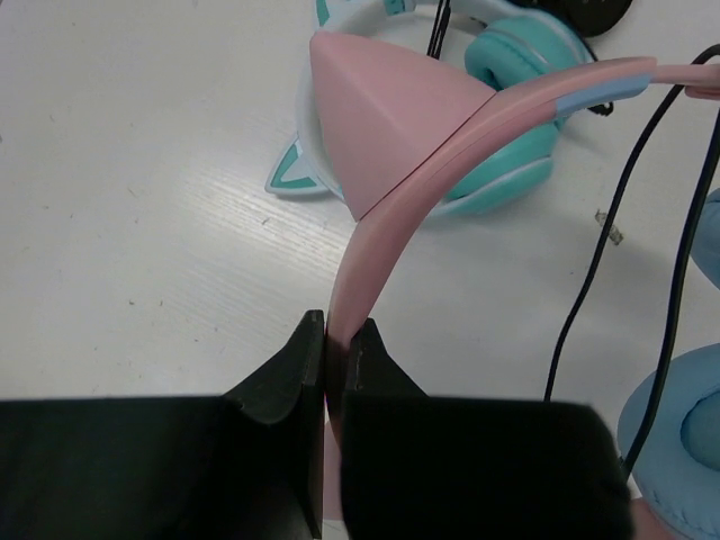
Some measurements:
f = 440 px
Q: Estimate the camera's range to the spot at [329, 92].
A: I'd say 117mm.
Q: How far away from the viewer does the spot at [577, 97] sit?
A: The spot at [577, 97] sits about 100mm away.
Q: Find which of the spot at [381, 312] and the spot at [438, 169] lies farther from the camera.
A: The spot at [381, 312] is the farther one.
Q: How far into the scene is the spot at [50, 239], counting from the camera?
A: Depth: 370mm.
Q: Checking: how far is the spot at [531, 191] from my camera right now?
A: It's about 353mm away.
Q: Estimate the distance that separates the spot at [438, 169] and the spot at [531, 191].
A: Around 279mm.
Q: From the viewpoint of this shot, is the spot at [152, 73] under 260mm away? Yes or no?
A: no
